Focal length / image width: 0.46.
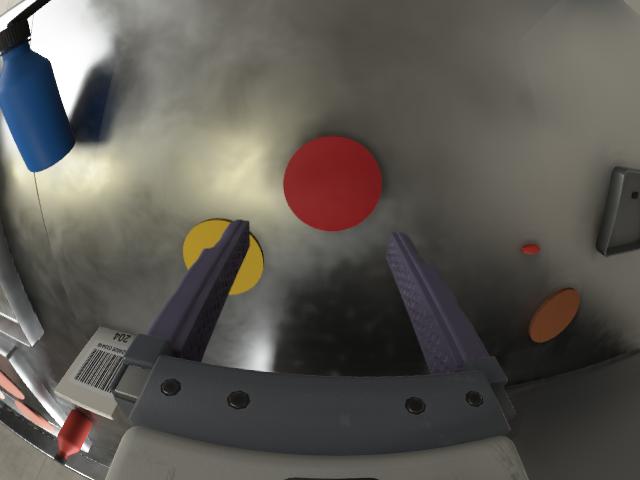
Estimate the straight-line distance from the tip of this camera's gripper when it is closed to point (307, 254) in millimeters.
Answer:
86

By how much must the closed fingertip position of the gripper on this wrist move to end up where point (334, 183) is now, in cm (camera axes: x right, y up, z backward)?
(1.1, 4.2, -4.9)

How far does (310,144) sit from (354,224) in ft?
0.238

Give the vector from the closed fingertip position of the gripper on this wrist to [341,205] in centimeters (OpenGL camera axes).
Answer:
(1.7, 2.6, -5.6)

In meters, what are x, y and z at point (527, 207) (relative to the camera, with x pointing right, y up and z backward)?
(0.200, 0.031, -0.232)

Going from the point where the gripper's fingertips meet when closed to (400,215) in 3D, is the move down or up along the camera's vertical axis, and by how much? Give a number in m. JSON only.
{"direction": "up", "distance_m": 0.020}

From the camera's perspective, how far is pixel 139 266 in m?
0.259

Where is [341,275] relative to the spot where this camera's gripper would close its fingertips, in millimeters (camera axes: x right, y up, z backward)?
(20, -33, -93)

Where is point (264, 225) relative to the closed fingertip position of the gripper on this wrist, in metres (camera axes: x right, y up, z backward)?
(-0.046, 0.012, -0.072)

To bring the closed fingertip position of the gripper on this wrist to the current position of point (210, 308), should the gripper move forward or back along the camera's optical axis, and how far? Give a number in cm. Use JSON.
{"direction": "back", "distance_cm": 6.8}

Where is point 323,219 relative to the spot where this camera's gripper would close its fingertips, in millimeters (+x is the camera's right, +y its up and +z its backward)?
(3, 16, -62)

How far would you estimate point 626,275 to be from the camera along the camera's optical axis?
27.4 cm

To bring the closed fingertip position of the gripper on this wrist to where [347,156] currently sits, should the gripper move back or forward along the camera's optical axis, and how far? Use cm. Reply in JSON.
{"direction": "forward", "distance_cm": 4.0}

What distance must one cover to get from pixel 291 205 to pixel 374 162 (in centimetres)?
7.2

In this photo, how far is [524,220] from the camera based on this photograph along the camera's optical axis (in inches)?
9.35

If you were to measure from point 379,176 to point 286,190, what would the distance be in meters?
0.072

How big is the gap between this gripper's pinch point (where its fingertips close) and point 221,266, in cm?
6.7

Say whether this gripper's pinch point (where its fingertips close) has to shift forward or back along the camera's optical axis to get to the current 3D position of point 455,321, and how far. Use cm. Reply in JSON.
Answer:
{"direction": "back", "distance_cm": 7.4}

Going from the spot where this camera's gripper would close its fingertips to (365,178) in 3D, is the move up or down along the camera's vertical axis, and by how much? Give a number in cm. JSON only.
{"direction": "up", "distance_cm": 4.6}

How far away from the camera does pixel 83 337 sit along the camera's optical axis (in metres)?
0.343
